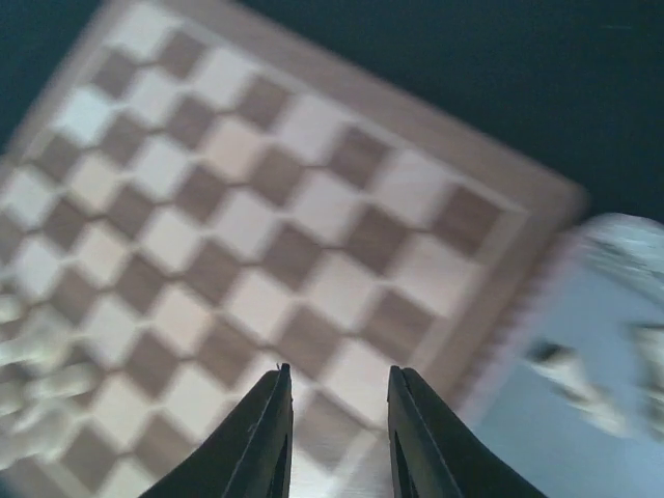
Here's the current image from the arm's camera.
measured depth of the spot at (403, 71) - 23 centimetres
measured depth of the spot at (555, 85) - 21 centimetres
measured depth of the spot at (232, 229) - 21 centimetres
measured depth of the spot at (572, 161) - 21 centimetres
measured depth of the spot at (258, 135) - 21 centimetres
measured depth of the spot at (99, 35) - 24 centimetres
